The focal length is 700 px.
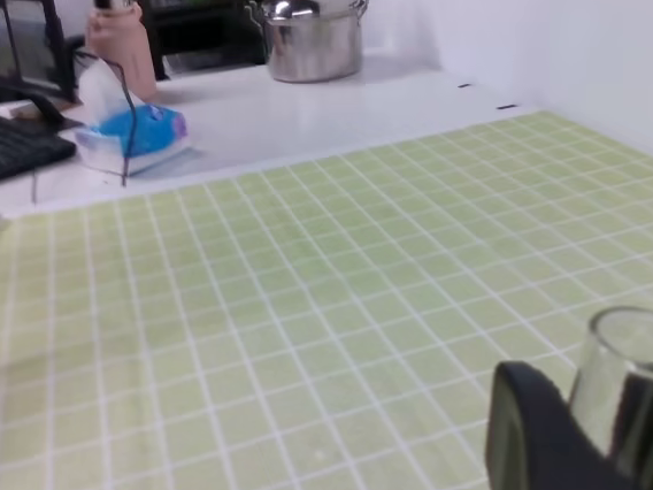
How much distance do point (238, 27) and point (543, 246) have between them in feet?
5.218

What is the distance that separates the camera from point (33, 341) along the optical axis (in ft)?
2.062

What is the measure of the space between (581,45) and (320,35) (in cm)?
51.4

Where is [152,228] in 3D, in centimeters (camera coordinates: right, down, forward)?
(-20.4, -1.9, 81.9)

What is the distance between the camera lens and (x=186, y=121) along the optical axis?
3.889ft

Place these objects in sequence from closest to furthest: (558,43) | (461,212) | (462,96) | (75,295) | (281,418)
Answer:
(281,418) < (75,295) < (461,212) < (558,43) < (462,96)

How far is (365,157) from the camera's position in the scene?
3.146 feet

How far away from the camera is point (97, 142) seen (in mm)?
1015

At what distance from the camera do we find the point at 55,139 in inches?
42.83

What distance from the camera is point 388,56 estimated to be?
142.3cm

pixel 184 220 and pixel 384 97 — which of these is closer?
pixel 184 220

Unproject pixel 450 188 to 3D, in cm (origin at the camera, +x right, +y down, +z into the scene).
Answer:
(14.8, -6.8, 84.3)

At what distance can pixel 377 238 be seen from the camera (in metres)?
0.744

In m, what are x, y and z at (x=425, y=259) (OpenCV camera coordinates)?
(0.099, 0.014, 0.697)

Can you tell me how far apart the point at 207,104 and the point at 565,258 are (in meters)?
0.781

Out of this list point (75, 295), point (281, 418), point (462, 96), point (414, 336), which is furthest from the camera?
point (462, 96)

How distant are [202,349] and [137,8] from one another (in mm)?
934

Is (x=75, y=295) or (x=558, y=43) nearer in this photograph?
(x=75, y=295)

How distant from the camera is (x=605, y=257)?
2.198 feet

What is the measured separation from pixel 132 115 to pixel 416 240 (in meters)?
0.518

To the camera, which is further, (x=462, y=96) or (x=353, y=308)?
(x=462, y=96)

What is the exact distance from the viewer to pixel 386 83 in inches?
49.73

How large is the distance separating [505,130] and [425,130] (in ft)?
0.363
